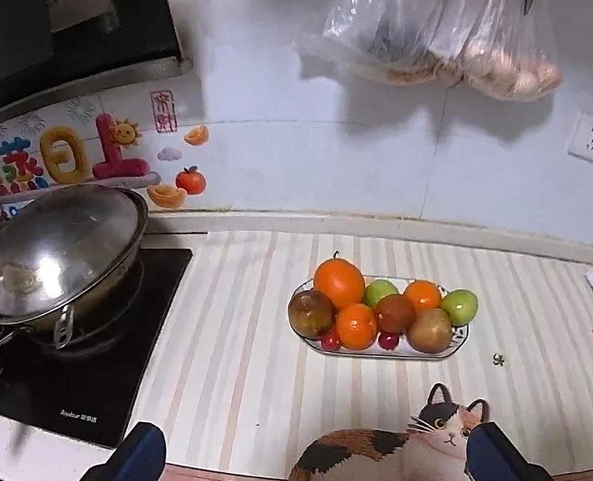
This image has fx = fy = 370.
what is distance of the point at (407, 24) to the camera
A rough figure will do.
39 cm
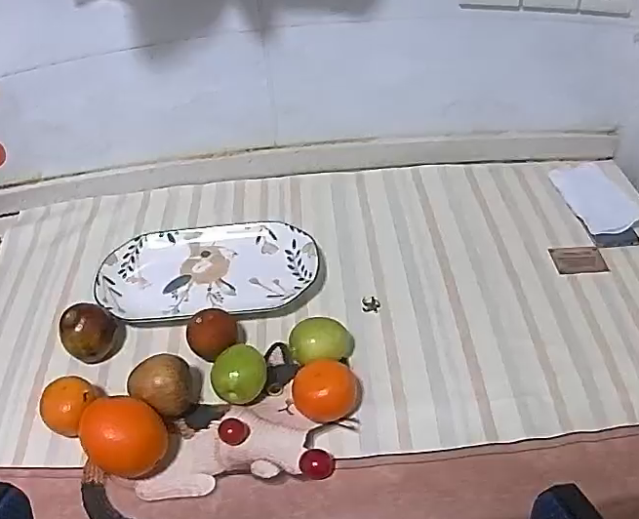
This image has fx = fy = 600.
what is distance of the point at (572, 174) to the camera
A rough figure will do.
86 cm
